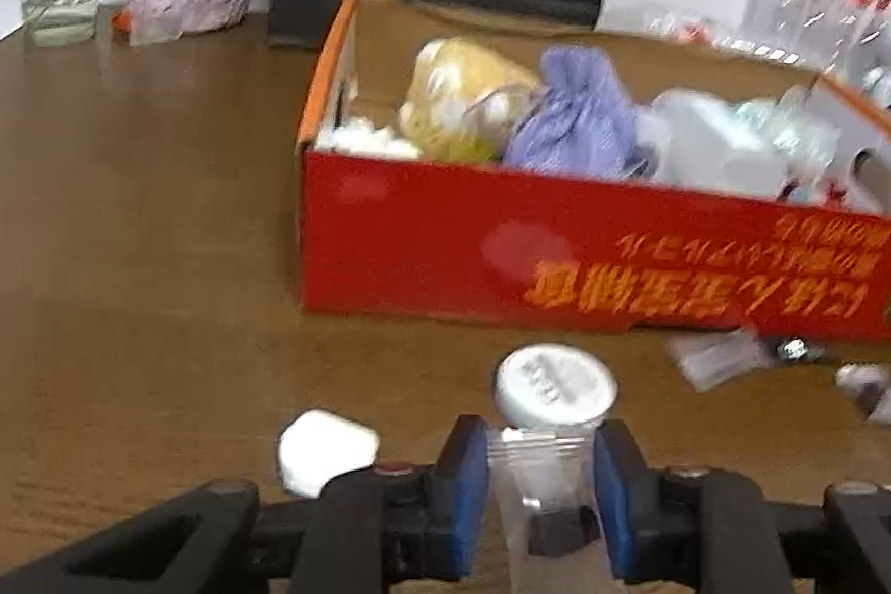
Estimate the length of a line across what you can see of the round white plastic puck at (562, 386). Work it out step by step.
Physical size ≈ 4.4 cm
Endpoints: (495, 386), (616, 386)
Apparent size = 616 - 495 = 121 px
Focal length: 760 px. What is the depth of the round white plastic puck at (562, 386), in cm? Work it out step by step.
Distance = focal length × physical size / apparent size = 760 × 4.4 / 121 = 27.6 cm
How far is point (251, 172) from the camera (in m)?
0.375
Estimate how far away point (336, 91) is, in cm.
34.5
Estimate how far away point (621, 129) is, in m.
0.363
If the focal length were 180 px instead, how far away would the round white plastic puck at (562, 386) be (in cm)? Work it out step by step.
Distance = focal length × physical size / apparent size = 180 × 4.4 / 121 = 6.5 cm
